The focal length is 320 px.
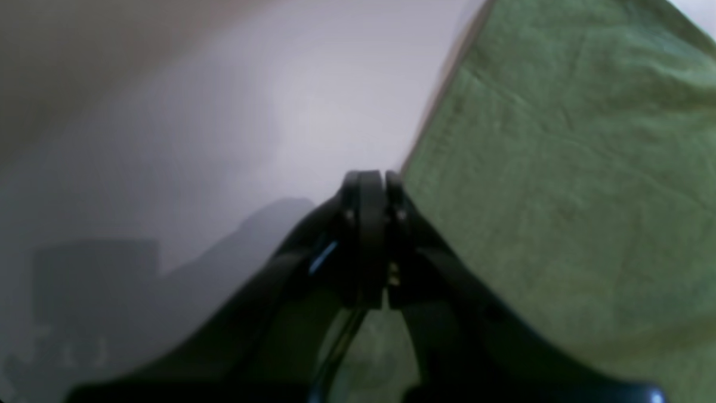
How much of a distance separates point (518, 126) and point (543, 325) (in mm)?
102

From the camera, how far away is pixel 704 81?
0.589 feet

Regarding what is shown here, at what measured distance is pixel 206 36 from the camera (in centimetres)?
16.7

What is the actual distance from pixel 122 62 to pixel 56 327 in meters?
0.13

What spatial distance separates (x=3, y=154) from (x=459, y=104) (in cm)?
21.9

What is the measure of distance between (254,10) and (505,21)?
134 mm

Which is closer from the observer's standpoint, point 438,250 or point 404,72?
point 438,250

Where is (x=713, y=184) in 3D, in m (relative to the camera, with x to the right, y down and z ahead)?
(0.201, -0.010, 0.173)

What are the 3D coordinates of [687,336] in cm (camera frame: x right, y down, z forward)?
(17.3, 7.1, 16.0)

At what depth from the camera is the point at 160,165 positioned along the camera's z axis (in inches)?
6.17

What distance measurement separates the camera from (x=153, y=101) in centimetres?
16.0

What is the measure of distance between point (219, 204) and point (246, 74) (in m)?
0.07

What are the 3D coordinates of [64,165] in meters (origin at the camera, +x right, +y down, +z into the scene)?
(-0.136, -0.016, 0.153)

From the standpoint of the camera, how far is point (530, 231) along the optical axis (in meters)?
0.16

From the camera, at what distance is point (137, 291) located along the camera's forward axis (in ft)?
0.49

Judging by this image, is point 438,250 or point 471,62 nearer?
point 438,250

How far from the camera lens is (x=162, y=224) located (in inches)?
6.06

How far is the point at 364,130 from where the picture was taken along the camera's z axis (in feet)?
0.54

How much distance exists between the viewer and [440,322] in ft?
0.23

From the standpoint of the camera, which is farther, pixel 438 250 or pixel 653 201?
pixel 653 201

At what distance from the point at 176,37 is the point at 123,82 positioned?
0.03 meters
